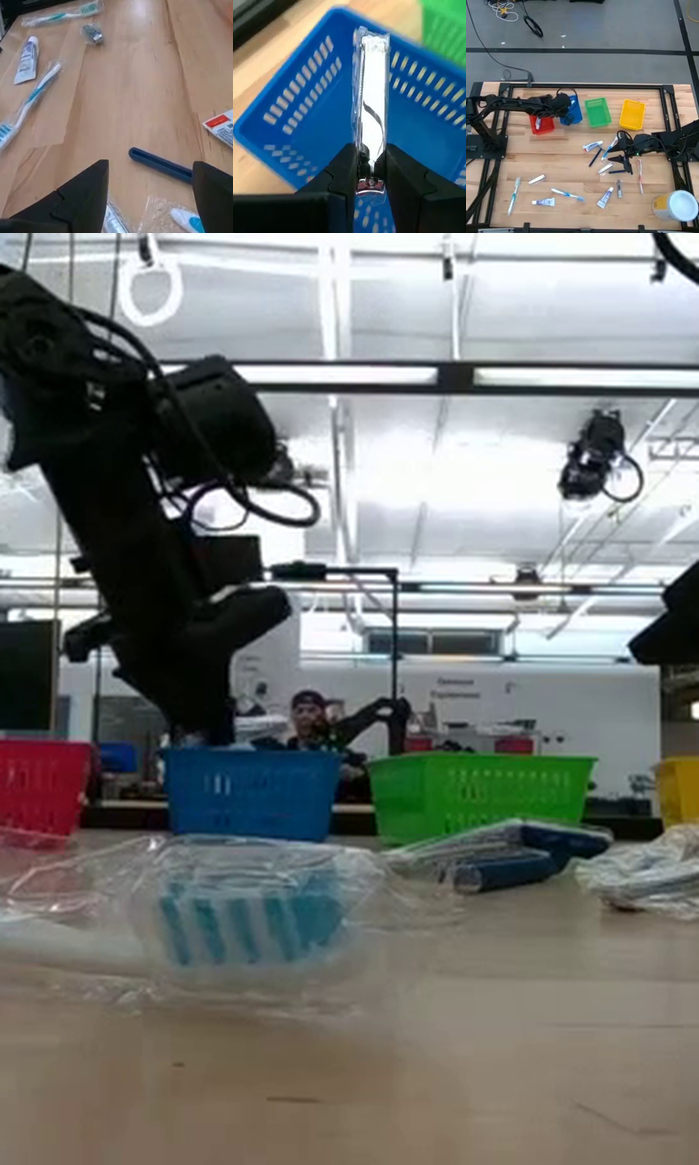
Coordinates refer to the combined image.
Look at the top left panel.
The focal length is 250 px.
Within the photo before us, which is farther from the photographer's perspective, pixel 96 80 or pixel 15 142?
pixel 96 80

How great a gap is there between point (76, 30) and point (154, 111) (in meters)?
0.265

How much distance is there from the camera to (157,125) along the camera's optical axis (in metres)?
0.252

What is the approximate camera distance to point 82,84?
0.338 meters

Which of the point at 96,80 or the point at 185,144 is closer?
the point at 185,144

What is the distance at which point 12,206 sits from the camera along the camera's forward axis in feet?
0.767

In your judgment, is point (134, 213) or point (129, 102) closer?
point (134, 213)

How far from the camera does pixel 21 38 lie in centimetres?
50.2

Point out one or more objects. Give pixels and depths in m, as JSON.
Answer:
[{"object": "wrapped toothbrush", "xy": [25, 109], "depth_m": 0.323}, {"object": "dark blue slim handle", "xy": [161, 165], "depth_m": 0.211}]

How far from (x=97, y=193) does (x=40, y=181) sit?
18.0 cm

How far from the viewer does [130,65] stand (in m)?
0.338

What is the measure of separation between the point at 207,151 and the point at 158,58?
0.158 metres

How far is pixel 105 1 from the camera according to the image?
0.516 m

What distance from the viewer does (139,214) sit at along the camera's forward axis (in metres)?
0.194

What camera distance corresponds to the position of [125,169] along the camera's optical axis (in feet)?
0.743

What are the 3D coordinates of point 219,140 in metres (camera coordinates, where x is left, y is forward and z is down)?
(-0.092, 0.219, 0.021)

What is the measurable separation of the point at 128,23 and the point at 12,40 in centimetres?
23.5

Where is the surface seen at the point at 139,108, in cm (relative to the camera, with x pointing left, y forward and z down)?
(-2.5, 27.7, -0.9)
